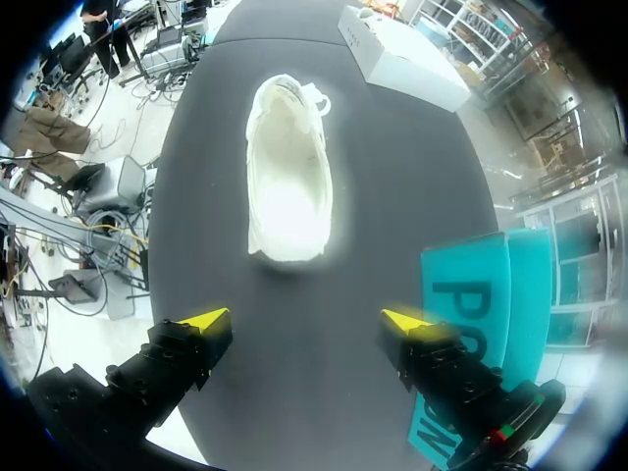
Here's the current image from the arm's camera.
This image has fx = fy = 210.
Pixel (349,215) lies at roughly 28.2 cm from the camera.
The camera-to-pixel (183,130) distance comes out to 26.6 cm.
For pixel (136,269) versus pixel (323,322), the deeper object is pixel (136,269).
